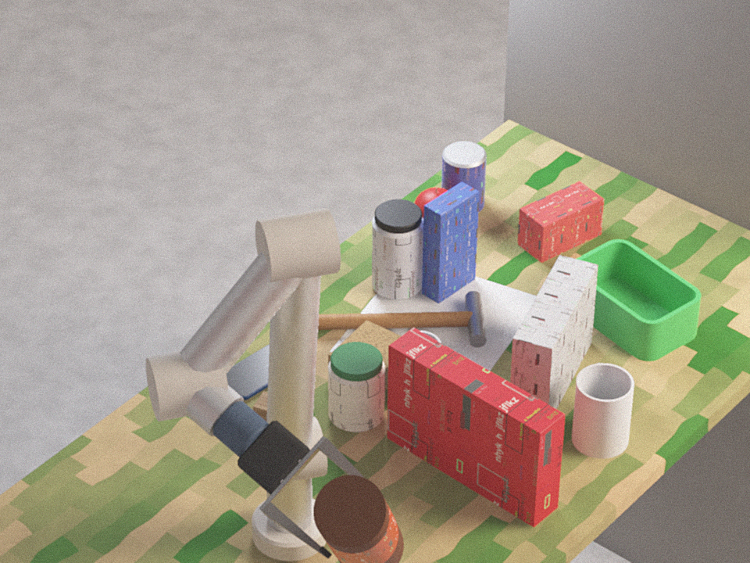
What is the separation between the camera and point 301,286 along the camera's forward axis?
306.7 centimetres

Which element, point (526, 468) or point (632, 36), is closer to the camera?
point (526, 468)

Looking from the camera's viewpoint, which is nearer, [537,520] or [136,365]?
[537,520]

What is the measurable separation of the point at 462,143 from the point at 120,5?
2390 mm

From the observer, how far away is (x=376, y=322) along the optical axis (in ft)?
12.539

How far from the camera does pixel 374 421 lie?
364.1 cm

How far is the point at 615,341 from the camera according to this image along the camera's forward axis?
3.814 m

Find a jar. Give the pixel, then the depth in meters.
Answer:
[356, 387], 3.585 meters

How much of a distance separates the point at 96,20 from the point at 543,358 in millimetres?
2893

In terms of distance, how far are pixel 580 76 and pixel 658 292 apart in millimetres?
458

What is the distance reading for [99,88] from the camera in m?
5.948

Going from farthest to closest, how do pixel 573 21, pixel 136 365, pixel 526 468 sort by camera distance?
pixel 136 365 > pixel 573 21 > pixel 526 468

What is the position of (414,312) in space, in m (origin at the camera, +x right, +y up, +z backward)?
(0.063, -0.049, -3.836)

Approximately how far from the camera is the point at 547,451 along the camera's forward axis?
3417 millimetres

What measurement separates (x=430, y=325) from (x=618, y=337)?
298mm

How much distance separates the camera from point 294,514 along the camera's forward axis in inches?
134.15

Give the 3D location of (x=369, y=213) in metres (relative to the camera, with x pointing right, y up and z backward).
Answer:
(-0.014, 0.158, -5.560)

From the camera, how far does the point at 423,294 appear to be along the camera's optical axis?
390.5cm
